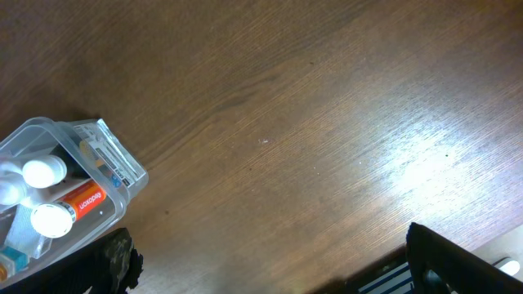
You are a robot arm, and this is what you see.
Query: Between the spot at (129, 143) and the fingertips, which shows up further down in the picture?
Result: The fingertips are further down in the picture.
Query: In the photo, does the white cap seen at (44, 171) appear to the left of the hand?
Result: yes
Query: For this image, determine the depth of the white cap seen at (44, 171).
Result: Depth: 25.2 cm.
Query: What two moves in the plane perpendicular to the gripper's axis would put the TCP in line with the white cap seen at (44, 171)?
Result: Go 20.7 cm left and 5.6 cm down.
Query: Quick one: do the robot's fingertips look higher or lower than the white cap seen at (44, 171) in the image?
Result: In the image, the robot's fingertips appear lower than the white cap seen at (44, 171).
